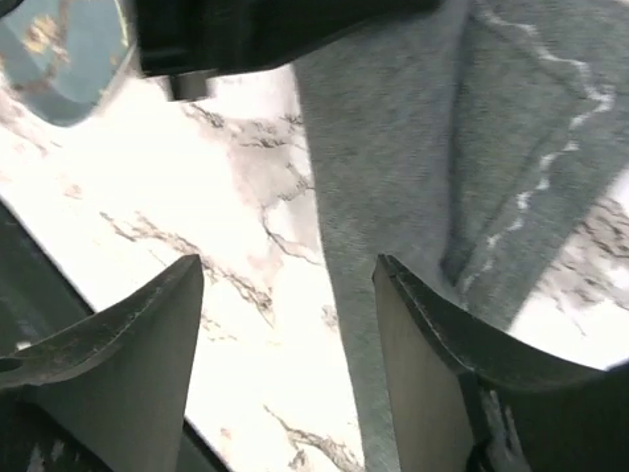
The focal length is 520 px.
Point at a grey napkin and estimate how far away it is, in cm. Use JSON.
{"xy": [468, 127], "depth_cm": 20.0}
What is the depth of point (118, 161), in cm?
29.8
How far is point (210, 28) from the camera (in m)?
0.12
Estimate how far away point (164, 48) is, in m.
0.11
